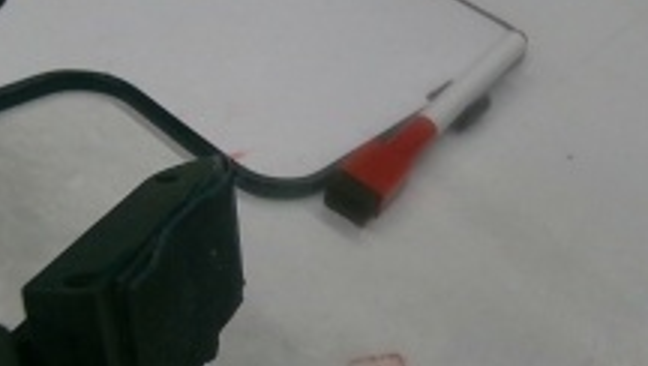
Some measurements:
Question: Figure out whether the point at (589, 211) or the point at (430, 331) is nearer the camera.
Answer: The point at (430, 331)

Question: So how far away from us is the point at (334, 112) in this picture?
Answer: 22.1 centimetres

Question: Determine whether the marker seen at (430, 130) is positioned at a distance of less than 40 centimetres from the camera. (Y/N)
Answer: Y

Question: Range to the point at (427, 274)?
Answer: 18.0 centimetres

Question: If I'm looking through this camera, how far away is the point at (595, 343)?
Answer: 17.0 centimetres

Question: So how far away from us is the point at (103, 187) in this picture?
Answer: 18.8 centimetres

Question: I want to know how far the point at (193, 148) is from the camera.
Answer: 20.2 centimetres

